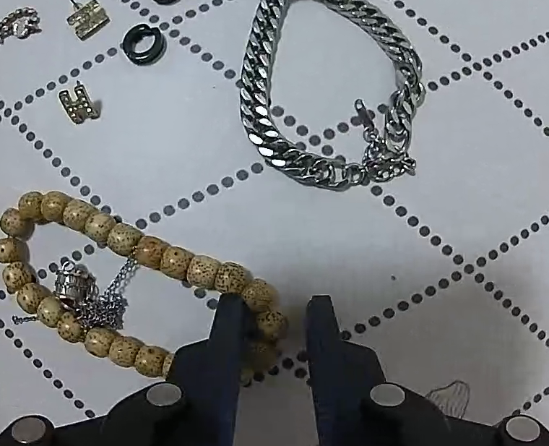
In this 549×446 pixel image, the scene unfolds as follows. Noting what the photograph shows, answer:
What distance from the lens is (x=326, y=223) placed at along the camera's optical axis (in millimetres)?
131

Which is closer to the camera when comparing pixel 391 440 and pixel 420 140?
pixel 391 440

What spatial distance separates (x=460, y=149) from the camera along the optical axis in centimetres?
13.2

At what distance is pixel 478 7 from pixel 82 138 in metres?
0.14

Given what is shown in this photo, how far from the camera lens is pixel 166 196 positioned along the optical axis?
13.2cm

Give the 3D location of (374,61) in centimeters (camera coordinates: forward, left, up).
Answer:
(13.3, -3.2, 5.1)

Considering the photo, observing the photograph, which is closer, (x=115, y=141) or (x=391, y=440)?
(x=391, y=440)

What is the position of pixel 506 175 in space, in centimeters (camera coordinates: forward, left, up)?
(13.1, -7.6, 1.5)

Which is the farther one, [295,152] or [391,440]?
[295,152]

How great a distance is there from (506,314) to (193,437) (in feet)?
0.35

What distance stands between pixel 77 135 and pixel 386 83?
10.1 cm

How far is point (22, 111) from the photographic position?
0.13 m

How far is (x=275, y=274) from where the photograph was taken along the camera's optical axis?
0.13 metres

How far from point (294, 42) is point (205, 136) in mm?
42

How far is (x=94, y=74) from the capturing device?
5.25 inches

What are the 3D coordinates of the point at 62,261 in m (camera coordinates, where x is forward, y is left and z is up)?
(0.131, 0.068, -0.013)

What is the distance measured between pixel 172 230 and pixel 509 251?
107 mm

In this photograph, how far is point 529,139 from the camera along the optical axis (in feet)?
0.43

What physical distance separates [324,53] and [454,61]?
44mm

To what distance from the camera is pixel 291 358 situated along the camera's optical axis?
130 millimetres

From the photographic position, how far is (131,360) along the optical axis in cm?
12.7
